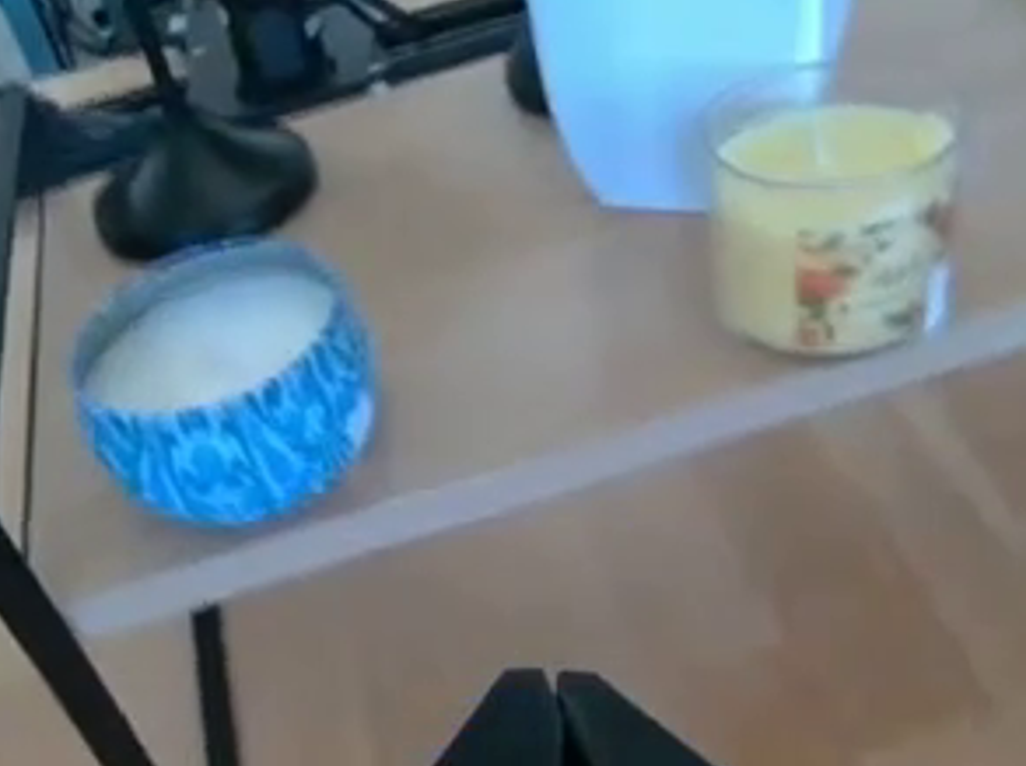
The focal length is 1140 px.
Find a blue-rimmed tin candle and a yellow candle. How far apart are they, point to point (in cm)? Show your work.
Blue-rimmed tin candle: at (222, 362), depth ≈ 22.3 cm
Yellow candle: at (835, 173), depth ≈ 22.6 cm
Offset across the image ≈ 12.7 cm
Depth offset = 22.6 - 22.3 = 0.3 cm
Distance = sqrt(offset across the image^2 + depth offset^2) = sqrt(12.7^2 + 0.3^2) = 12.7 cm
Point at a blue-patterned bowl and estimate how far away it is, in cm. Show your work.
Location: (222, 463)
Opposite edges: (85, 433), (367, 339)
Apparent size = sqrt((367 - 85)^2 + (433 - 339)^2) = 297 px
Actual size ≈ 5.8 cm
Depth = focal length * actual size / apparent size = 1140 * 5.8 / 297 = 22.3 cm
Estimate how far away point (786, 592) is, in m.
0.385
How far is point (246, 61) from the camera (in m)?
0.699
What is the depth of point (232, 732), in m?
0.389
